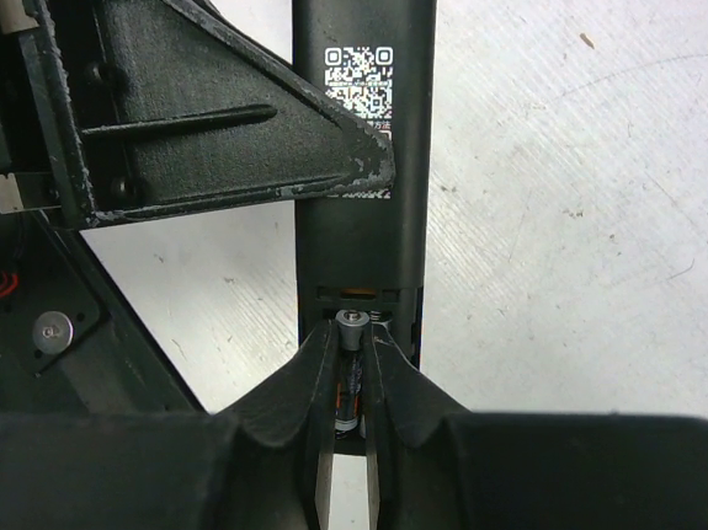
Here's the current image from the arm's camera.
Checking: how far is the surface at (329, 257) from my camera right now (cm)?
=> Looks like 14.0 centimetres.
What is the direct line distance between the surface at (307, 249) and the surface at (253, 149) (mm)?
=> Approximately 32 millimetres.
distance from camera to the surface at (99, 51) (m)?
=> I'd say 0.129 metres.
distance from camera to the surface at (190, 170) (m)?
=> Roughly 0.132 metres.
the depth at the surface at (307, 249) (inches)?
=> The depth is 5.6 inches.
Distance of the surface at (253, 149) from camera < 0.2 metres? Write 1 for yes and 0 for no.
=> 1
